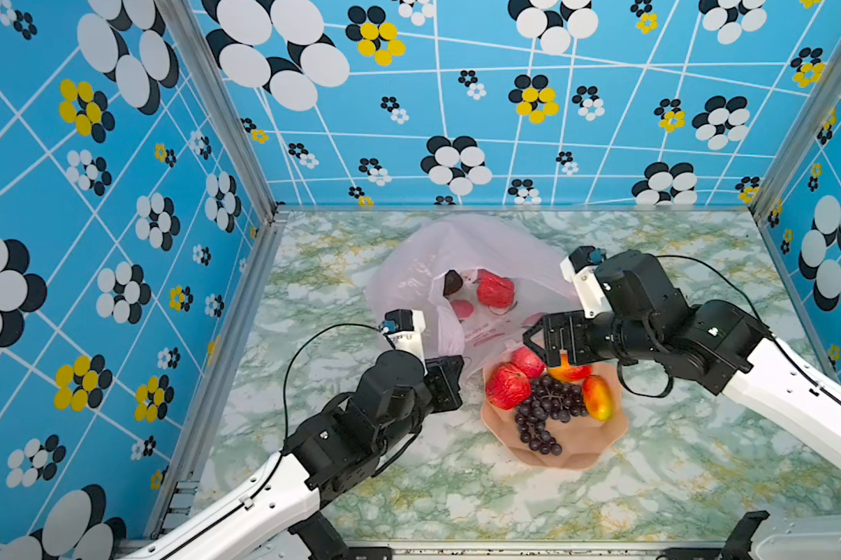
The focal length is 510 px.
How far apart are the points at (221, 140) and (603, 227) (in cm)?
85.4
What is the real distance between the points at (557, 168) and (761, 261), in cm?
49.0
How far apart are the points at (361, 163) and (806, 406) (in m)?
0.982
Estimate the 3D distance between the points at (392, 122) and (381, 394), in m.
0.704
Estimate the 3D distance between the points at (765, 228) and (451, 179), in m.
0.768
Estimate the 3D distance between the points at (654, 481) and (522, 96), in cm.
75.2
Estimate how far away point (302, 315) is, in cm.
104.7
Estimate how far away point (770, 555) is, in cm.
61.1
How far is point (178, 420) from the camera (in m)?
0.925
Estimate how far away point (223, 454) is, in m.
0.872
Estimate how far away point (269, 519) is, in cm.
49.1
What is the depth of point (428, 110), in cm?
107.4
